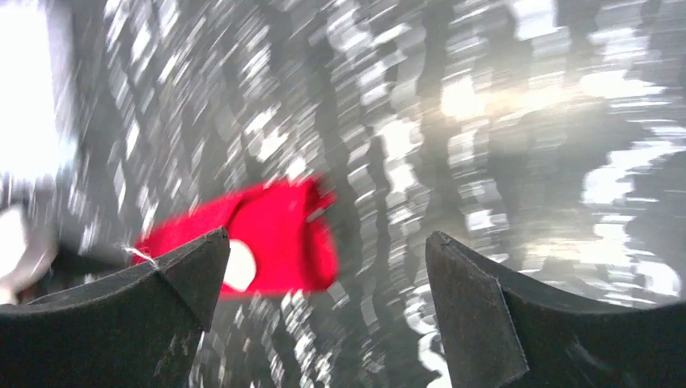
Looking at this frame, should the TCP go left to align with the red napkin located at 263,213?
Yes.

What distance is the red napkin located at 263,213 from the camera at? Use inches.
Around 12.9 inches.

